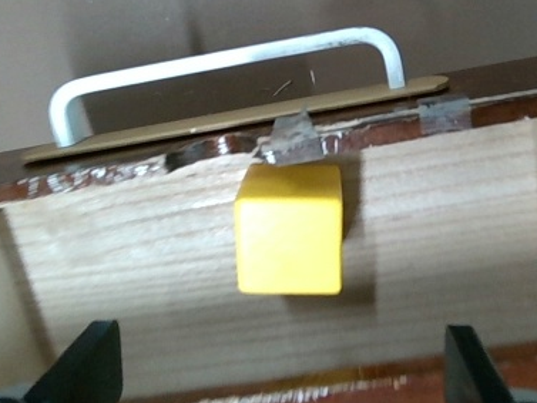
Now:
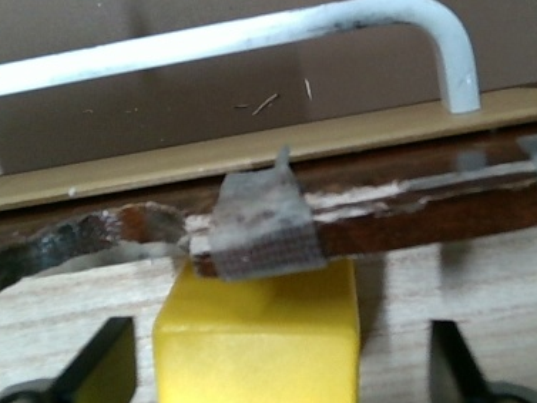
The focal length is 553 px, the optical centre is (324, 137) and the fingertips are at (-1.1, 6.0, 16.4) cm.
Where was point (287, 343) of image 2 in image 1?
[305, 206]
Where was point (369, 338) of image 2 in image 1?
[351, 227]
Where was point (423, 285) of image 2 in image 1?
[383, 193]
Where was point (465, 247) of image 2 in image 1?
[407, 169]
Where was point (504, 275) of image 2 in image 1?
[431, 187]
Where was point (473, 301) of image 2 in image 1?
[413, 203]
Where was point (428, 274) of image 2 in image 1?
[385, 186]
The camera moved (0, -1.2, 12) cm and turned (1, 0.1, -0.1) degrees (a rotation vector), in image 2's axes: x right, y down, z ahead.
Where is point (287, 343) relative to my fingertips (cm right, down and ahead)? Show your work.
Match in image 1: (305, 206)
Lens distortion: small
Without the rotation = (305, 206) rotated by (-1, -0.1, 0.1) degrees = (304, 216)
Shift in y = 216 - 343 = -127 px
Pixels from centre = 216 - 137 = 79 px
Depth = (focal length * move down - pixels from centre * move ahead) / shift = (553 * (-1.2) - 79 * 12) / (-127) = (-663.6 - 948) / (-127) = -1611.6 / (-127) = 12.7 cm
Right of the camera = (x - centre x) * depth / focal length = (287 - 324) * 12.7 / 553 = -0.8 cm
Down from the camera = (y - centre y) * depth / focal length = (343 - 137) * 12.7 / 553 = 4.7 cm
Offset = (right, down, depth) - fingertips = (-0.8, 4.7, 12.7) - (-1.1, 6.0, 16.4) = (0.3, -1.3, -3.7) cm
Between the fingers? maybe
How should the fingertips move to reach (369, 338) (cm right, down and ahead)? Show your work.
Match in image 1: (351, 227)
Lens distortion: small
Without the rotation = (351, 227) rotated by (-1, -0.1, 0.1) degrees = (350, 237)
Shift in y = 237 - 338 = -101 px
Pixels from centre = 237 - 137 = 100 px
Depth = (focal length * move down - pixels from centre * move ahead) / shift = (553 * (-1.2) - 100 * 12) / (-101) = (-663.6 - 1200) / (-101) = -1863.6 / (-101) = 18.5 cm
Right of the camera = (x - centre x) * depth / focal length = (369 - 324) * 18.5 / 553 = 1.5 cm
Down from the camera = (y - centre y) * depth / focal length = (338 - 137) * 18.5 / 553 = 6.7 cm
Offset = (right, down, depth) - fingertips = (1.5, 6.7, 18.5) - (-1.1, 6.0, 16.4) = (2.6, 0.7, 2.1) cm
Between the fingers? no
